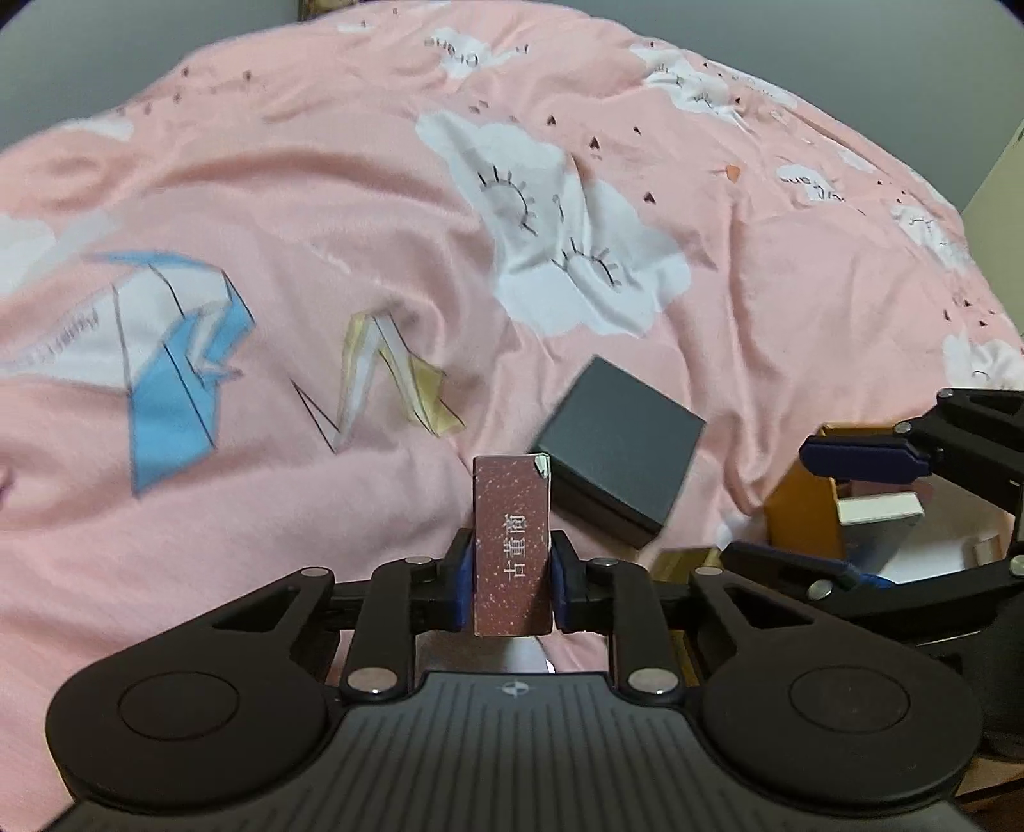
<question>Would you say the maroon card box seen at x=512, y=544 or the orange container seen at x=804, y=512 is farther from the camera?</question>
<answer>The orange container.</answer>
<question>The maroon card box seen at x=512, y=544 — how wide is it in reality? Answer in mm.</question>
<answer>22 millimetres.</answer>
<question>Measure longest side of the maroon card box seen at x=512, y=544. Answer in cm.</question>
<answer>5.3 centimetres.</answer>
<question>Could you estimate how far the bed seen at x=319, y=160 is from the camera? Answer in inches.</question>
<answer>9.8 inches.</answer>
